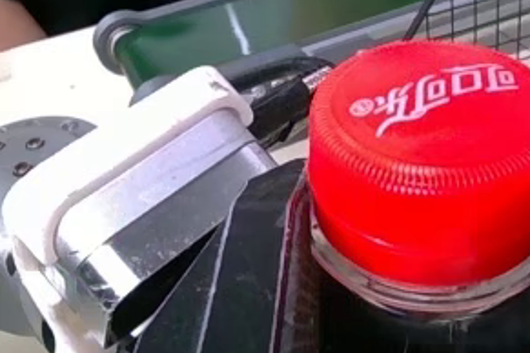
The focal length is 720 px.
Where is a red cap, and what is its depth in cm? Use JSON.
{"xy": [438, 139], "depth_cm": 7.0}
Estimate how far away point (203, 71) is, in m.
0.137
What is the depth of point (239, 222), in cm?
7.7
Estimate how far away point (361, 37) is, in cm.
40.6
